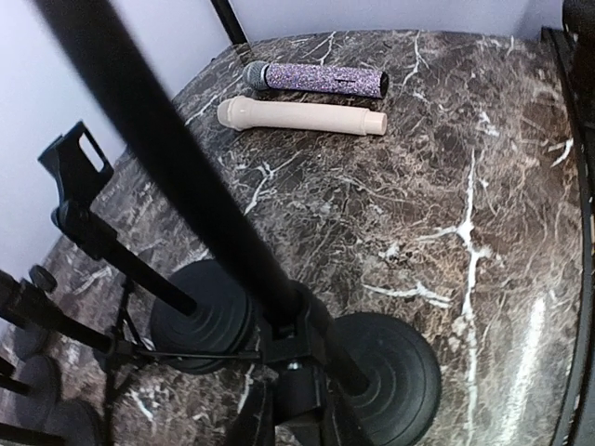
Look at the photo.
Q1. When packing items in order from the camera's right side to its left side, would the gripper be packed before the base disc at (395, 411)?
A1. no

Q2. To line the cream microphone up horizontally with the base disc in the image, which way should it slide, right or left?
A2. right

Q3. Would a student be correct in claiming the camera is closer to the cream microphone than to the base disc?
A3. no

